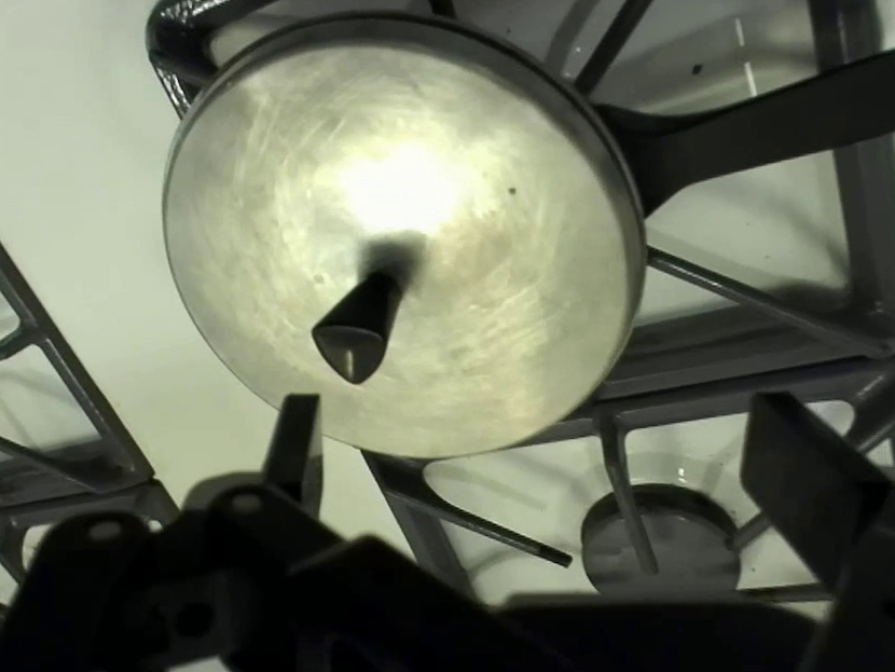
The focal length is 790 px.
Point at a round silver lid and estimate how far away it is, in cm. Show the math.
Location: (391, 164)
Endpoints: (189, 112), (616, 354)
Apparent size = sqrt((616 - 189)^2 + (354 - 112)^2) = 491 px
Physical size: about 15.1 cm
Distance = focal length * physical size / apparent size = 790 * 15.1 / 491 = 24.3 cm
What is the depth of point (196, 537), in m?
0.114
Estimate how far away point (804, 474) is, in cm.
13.7
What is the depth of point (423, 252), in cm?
24.0
